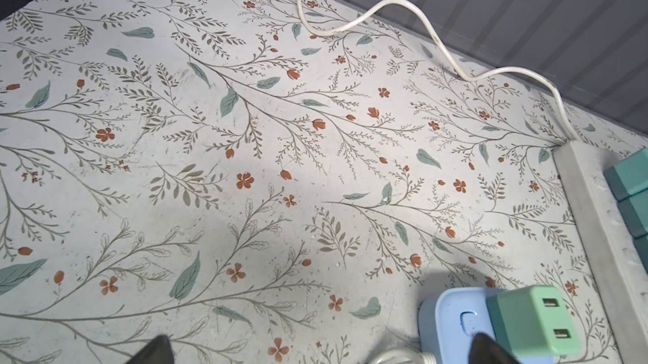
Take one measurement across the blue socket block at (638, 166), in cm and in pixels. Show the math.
Real size ≈ 3.9 cm
Opposite edges: (635, 153), (645, 189)
Size in the image = √((645 − 635)² + (189 − 153)²) = 37 px
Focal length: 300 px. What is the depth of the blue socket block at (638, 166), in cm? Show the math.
Depth = focal length × real size / size in the image = 300 × 3.9 / 37 = 31.6 cm
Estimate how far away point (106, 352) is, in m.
0.195
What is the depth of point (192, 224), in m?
0.247
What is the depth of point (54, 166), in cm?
24.4
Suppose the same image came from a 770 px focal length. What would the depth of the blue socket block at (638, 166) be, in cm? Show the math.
Depth = focal length × real size / size in the image = 770 × 3.9 / 37 = 81.2 cm
